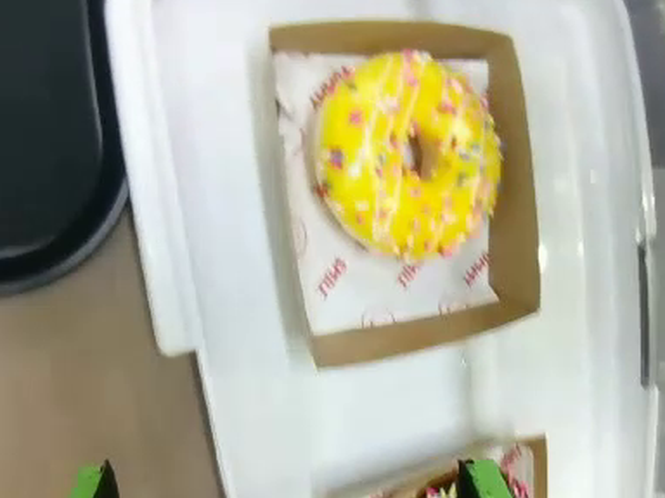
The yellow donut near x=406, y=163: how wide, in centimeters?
8.9
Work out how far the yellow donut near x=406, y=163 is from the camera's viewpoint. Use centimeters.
26.4
